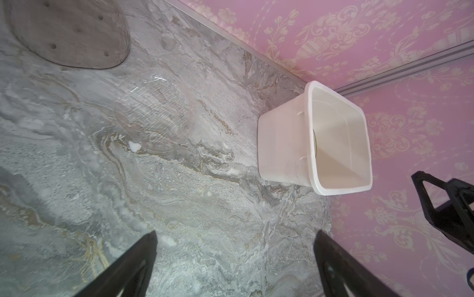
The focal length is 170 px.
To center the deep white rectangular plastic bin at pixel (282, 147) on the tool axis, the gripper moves 11.8 cm to the right and 9.6 cm down.
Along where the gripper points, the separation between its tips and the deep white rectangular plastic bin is 29.7 cm.
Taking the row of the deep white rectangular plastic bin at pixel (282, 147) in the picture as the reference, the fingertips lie below it.
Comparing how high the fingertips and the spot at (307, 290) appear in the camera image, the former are higher.
